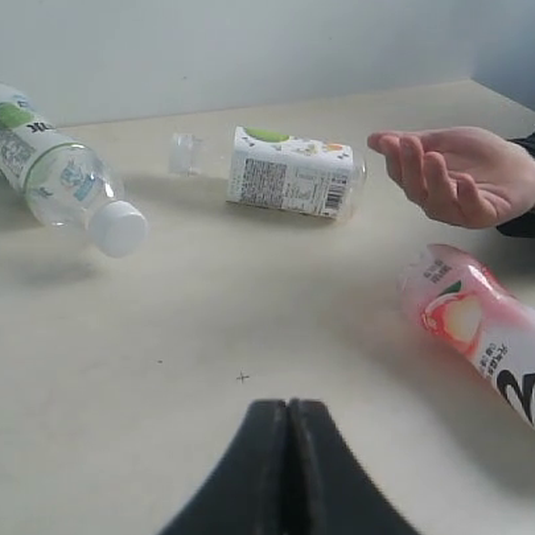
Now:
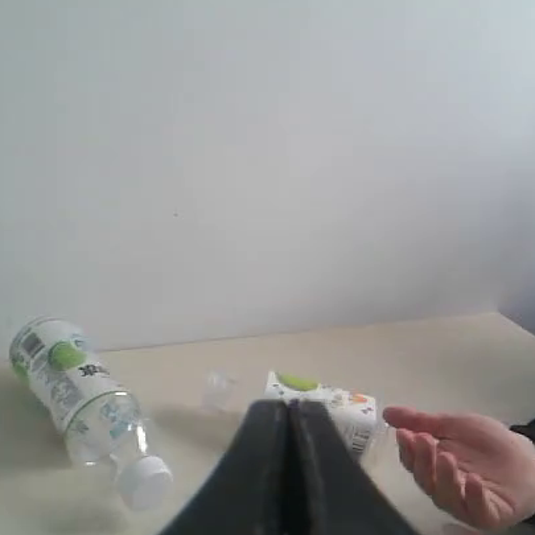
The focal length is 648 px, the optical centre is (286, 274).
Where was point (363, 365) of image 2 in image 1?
[336, 131]
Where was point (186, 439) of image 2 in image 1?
[157, 200]
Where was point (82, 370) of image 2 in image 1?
[31, 127]
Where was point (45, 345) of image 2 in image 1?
out of view
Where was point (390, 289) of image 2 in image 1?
[359, 53]
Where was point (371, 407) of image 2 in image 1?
[347, 154]
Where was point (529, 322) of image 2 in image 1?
[504, 91]
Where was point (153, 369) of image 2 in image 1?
[113, 141]
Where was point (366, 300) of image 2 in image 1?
[335, 66]
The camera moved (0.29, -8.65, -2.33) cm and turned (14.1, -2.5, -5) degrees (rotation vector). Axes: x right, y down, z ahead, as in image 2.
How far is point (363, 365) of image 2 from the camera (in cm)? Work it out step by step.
In image 1: (336, 131)
Lens distortion: small
Without the rotation = (336, 131) rotated by (-14.1, 2.5, 5) degrees = (368, 298)
Disparity in y = 298 - 365 = -67 px
Pixels from centre = 298 - 274 = 24 px
Depth = (focal length · move down - pixels from centre · move ahead) / disparity = (648 · (-8.65) - 24 · (-2.33)) / (-67) = (-5605.2 - (-55.92)) / (-67) = -5549.28 / (-67) = 82.8 cm
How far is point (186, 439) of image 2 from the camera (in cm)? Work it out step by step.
In image 1: (157, 200)
Lens distortion: small
Without the rotation = (157, 200) rotated by (-14.1, 2.5, 5) degrees = (186, 350)
Disparity in y = 350 - 439 = -89 px
Pixels from centre = 350 - 274 = 76 px
Depth = (focal length · move down - pixels from centre · move ahead) / disparity = (648 · (-8.65) - 76 · (-2.33)) / (-89) = (-5605.2 - (-177.08)) / (-89) = -5428.12 / (-89) = 61.0 cm
